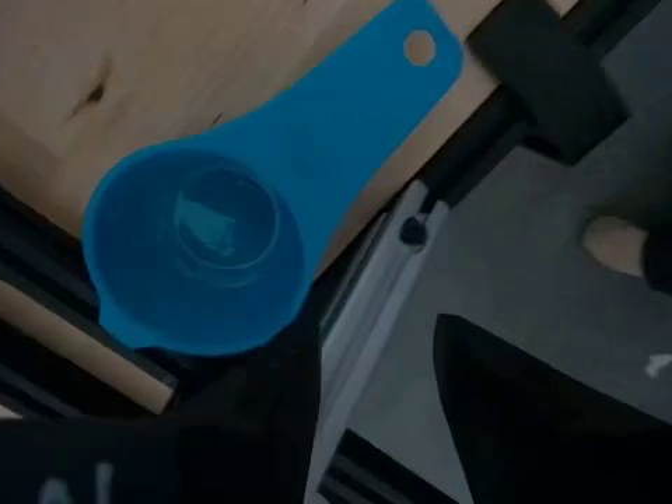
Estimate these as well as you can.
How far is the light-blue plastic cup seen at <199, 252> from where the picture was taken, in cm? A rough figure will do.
Maybe 18 cm.

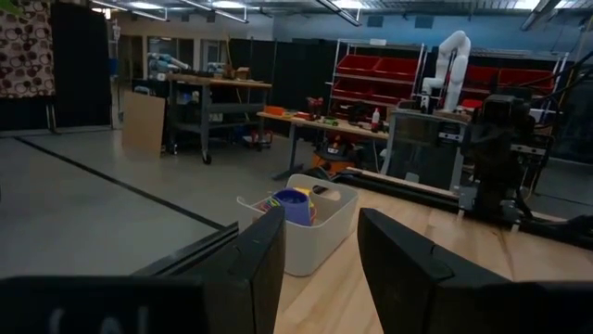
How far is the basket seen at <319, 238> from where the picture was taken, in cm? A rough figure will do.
Maybe 40 cm.

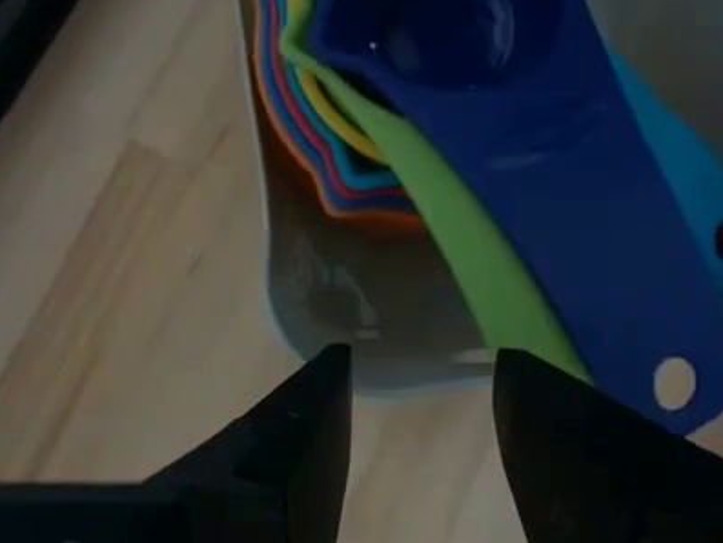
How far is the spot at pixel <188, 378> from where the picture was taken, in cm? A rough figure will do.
Maybe 19 cm.

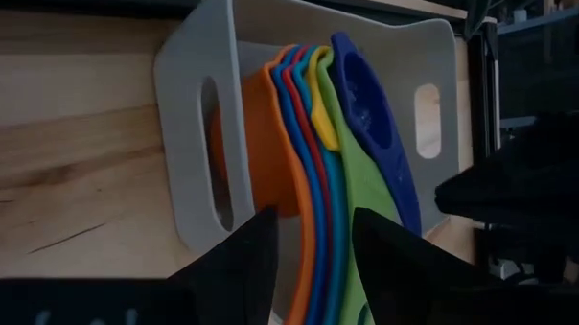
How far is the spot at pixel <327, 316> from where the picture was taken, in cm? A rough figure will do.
Maybe 11 cm.

